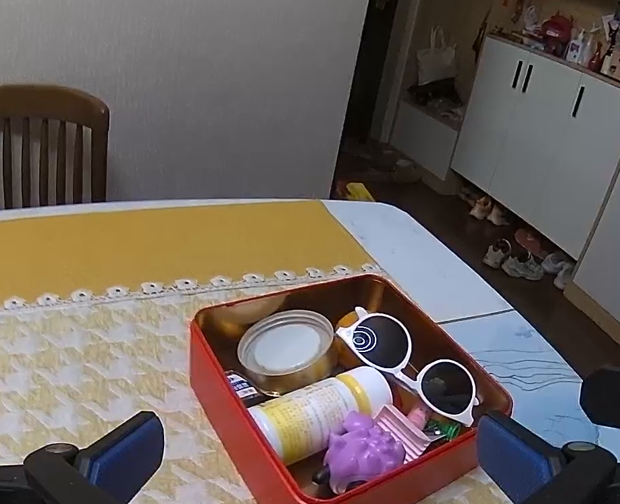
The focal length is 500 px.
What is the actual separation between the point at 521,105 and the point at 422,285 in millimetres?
2054

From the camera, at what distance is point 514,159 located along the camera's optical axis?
2.365 m

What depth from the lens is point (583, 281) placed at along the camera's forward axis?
2033 millimetres

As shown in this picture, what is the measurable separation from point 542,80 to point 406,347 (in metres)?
2.222

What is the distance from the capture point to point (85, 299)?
1.494 ft

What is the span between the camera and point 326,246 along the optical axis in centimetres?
61.2

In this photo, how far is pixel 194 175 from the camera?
137.8 cm

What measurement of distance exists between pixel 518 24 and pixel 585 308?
1561mm

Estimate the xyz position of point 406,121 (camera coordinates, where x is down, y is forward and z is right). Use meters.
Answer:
(-0.841, 3.143, 0.615)

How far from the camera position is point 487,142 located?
8.268 ft

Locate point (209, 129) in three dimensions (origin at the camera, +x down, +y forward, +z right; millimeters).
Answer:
(-334, 1326, -272)

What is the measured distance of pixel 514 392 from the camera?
1.465 ft

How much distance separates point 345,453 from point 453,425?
0.332 ft

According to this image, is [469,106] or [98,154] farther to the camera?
[469,106]

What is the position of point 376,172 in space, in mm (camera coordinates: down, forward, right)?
(-462, 2895, 382)

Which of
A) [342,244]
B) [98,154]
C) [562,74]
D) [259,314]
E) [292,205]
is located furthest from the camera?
[562,74]

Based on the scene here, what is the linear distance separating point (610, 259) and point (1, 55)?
2.264m

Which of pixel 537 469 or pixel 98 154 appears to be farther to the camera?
pixel 98 154

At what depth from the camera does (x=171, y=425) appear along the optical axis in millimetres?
351

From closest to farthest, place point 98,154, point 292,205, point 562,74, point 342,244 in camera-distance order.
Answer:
point 342,244
point 292,205
point 98,154
point 562,74

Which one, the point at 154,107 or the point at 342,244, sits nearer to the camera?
the point at 342,244

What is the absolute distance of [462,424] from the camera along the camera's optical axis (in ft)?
1.173

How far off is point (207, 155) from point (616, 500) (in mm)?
1367
